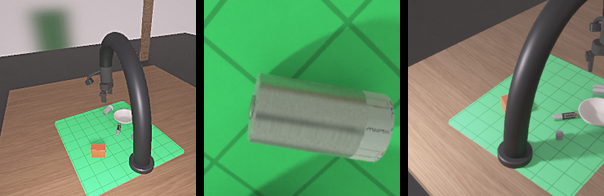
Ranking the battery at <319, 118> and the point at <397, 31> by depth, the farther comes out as the point at <397, 31>.
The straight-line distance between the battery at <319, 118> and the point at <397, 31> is six centimetres.
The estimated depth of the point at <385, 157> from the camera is twenty-one centimetres.
